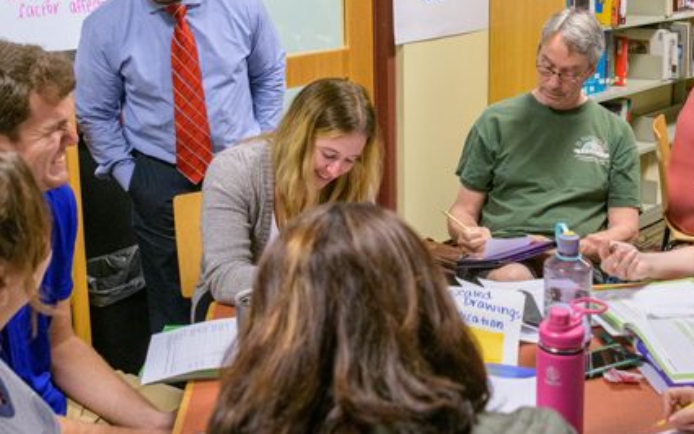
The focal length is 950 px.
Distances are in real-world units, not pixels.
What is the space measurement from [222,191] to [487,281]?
0.63 metres

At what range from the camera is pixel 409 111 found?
4072 millimetres

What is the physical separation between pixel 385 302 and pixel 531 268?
5.46 ft

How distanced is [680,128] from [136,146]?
191cm

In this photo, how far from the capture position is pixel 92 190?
315 cm

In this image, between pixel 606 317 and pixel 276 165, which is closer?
pixel 606 317

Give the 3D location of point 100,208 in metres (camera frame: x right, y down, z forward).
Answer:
(-0.83, -0.03, 3.17)

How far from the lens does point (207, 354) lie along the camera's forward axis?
1.74 m

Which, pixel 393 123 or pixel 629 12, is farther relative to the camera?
pixel 629 12

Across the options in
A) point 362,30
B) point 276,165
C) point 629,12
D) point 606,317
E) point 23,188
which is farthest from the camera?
point 629,12

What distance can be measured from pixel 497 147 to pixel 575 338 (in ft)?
5.19

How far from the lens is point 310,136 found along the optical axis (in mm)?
2106

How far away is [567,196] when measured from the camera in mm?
2810

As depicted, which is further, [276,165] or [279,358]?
[276,165]

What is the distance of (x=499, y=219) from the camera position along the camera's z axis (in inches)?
113

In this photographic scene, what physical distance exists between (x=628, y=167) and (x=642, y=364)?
4.01 ft

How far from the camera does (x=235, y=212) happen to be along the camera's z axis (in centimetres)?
215

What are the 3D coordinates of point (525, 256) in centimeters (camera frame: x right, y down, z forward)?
(43, 10, 231)

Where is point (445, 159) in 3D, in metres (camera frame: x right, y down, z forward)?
(0.45, -0.26, 4.32)

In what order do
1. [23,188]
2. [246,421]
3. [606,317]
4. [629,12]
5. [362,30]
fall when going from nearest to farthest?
[246,421]
[23,188]
[606,317]
[362,30]
[629,12]

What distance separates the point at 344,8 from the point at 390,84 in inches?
15.5

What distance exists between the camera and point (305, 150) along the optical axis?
6.95ft

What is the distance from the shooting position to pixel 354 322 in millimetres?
886
